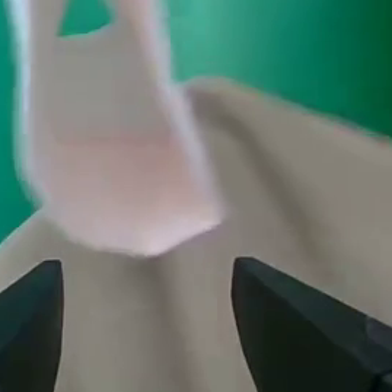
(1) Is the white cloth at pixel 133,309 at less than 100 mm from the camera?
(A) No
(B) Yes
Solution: (A)
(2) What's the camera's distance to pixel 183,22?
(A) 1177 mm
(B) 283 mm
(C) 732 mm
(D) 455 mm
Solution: (B)
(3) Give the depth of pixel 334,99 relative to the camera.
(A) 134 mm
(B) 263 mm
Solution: (B)
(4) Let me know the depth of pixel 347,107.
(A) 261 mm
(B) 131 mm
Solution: (A)
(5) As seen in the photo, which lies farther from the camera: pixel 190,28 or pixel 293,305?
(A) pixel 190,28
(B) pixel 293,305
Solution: (A)
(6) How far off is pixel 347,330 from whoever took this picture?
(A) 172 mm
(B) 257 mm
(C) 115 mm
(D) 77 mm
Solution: (D)
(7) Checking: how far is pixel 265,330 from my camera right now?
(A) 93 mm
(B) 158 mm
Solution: (A)
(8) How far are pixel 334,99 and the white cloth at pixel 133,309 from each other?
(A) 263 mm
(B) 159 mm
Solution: (B)
